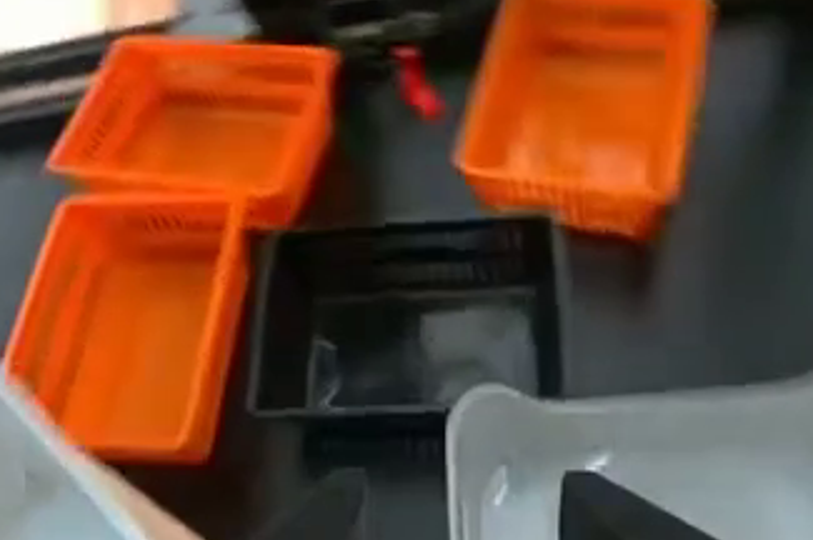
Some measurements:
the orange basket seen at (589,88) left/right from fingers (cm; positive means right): +11
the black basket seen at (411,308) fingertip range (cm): 35
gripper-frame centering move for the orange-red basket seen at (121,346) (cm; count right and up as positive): -17, -9
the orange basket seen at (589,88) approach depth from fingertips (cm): 43
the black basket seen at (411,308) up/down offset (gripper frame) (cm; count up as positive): -7
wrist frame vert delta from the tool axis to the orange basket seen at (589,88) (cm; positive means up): +4
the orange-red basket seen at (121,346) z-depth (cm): 46
